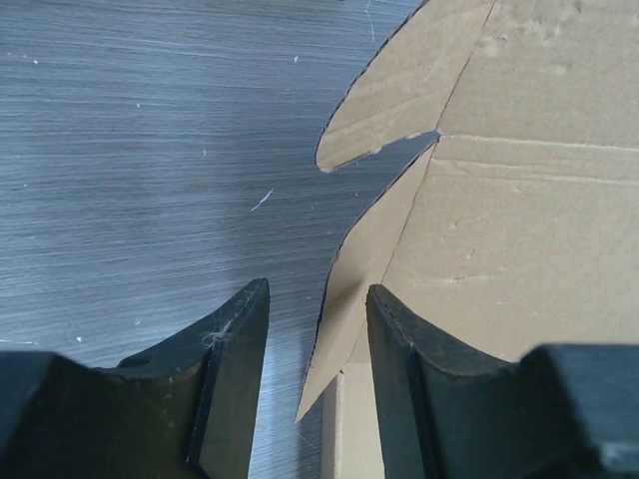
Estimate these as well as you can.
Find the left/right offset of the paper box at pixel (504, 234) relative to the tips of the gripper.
right: 79 mm
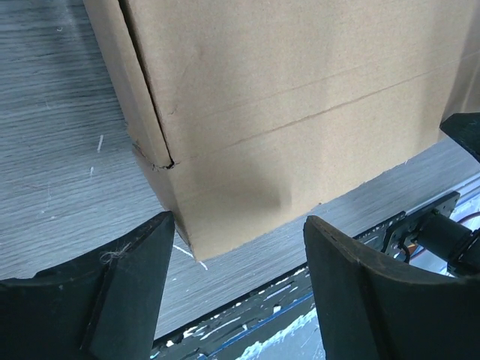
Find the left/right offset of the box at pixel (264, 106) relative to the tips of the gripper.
right: 13 mm
